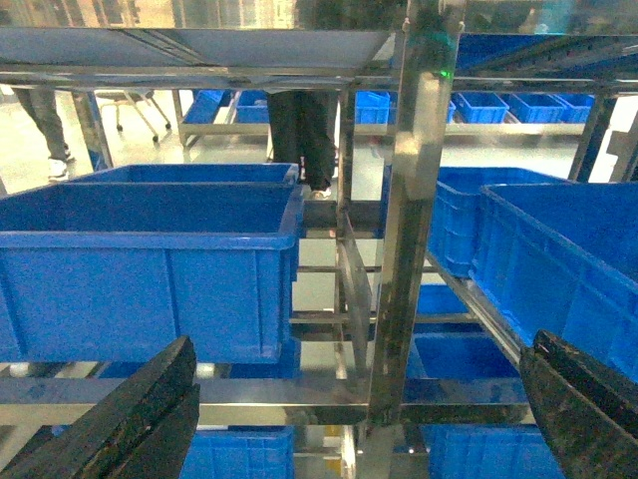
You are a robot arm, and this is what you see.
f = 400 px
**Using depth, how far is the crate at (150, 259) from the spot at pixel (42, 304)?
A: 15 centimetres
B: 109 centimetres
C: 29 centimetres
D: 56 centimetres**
A

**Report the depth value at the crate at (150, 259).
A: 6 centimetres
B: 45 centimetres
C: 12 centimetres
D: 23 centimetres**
B

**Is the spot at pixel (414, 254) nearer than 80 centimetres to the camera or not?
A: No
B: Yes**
B

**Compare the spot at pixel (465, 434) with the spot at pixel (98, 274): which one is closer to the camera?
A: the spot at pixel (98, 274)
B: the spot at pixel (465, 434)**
A

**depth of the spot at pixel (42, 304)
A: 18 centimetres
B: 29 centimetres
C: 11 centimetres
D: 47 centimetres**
D

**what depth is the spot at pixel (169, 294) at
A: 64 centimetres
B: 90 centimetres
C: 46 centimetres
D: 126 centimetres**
C

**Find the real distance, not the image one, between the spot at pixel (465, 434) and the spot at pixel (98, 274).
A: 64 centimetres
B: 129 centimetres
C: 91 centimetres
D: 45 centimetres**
A

